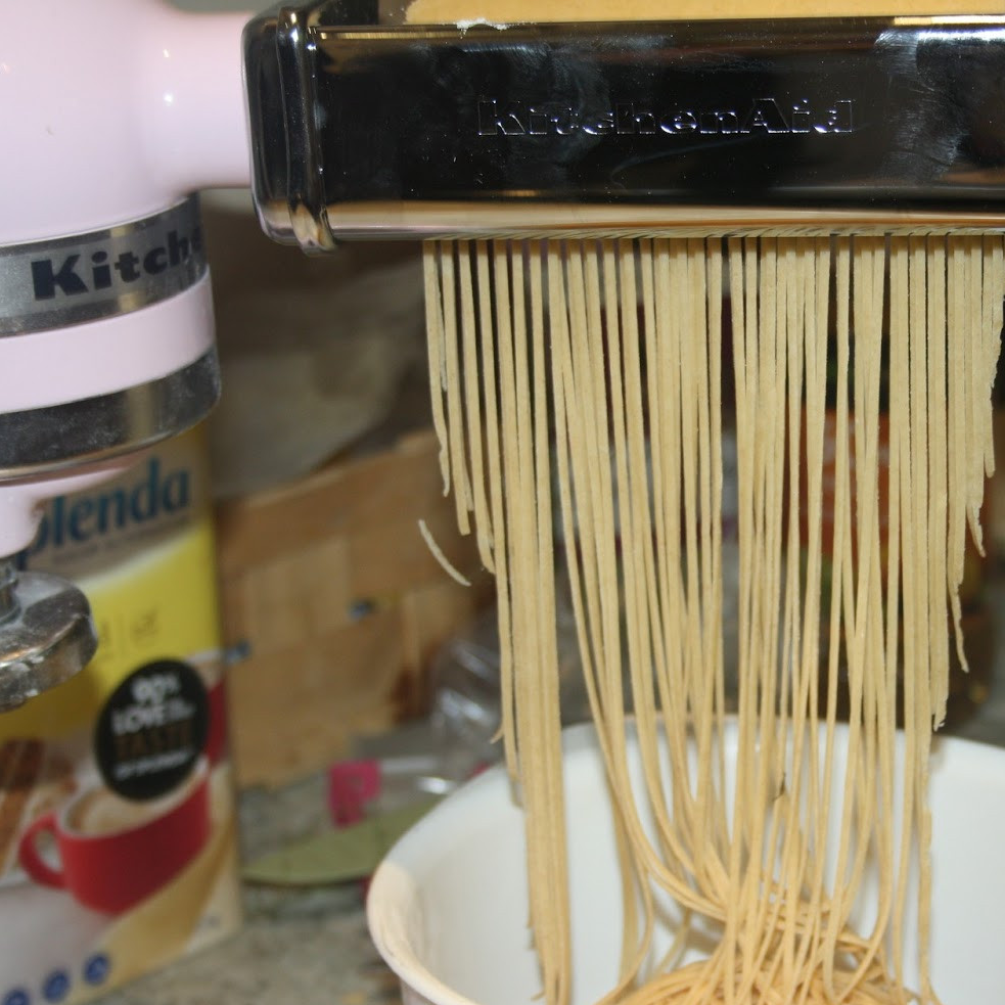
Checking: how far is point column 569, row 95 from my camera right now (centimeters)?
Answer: Around 51.0 centimeters.
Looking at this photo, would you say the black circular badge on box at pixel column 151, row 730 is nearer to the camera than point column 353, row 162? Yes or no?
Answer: No.
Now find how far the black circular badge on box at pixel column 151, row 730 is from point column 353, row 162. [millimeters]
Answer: Around 194 millimeters.
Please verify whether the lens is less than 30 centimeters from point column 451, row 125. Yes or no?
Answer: No.
